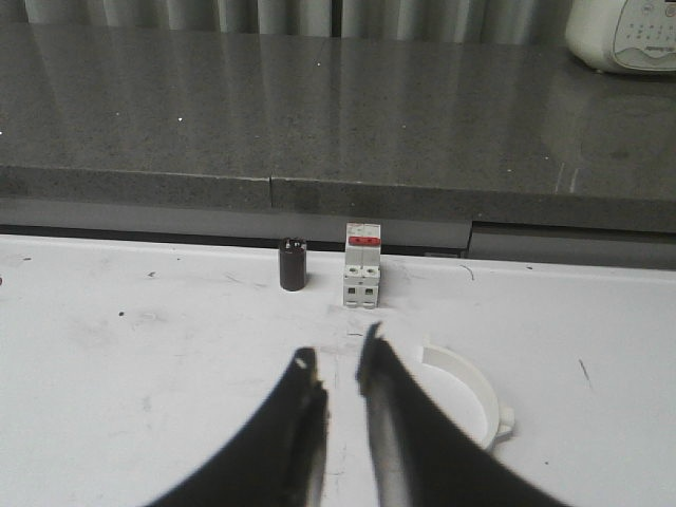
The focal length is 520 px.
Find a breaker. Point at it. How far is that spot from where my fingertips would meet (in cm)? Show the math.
Where the fingertips would meet: at (347, 384), depth: about 11.7 cm
Breaker: at (360, 277), depth: about 51.2 cm
Ahead = object depth - fingertip depth = 51.2 - 11.7 = 39.5 cm
Right of the fingertips: about 2.3 cm
Down from the fingertips: about 0.3 cm
Total distance = sqrt(ahead^2 + right^2 + down^2) = sqrt(39.5^2 + 2.3^2 + 0.3^2) = 39.6 cm
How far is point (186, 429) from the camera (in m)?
0.416
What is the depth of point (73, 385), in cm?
44.8
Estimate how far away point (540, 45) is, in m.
1.055
